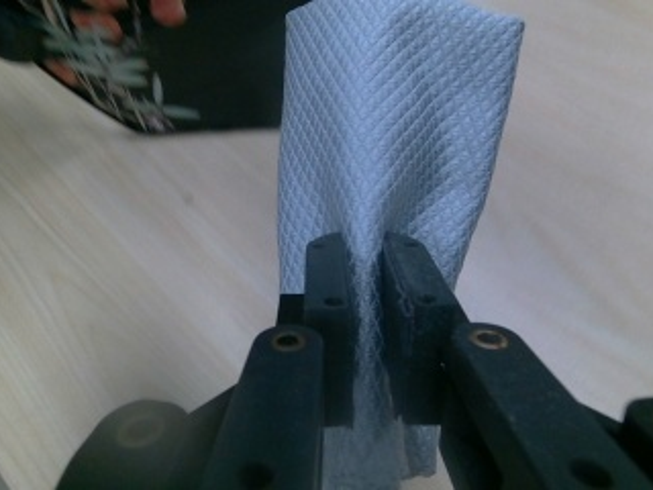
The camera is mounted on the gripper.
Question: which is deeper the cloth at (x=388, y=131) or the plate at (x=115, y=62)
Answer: The plate

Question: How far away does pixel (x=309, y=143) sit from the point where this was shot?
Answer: Approximately 11 cm

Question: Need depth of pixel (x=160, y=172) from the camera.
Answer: Approximately 26 cm

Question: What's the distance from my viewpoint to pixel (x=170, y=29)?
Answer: Approximately 20 cm

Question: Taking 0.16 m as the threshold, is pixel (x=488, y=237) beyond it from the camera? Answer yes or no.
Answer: Yes

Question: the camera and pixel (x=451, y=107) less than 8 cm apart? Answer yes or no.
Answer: No

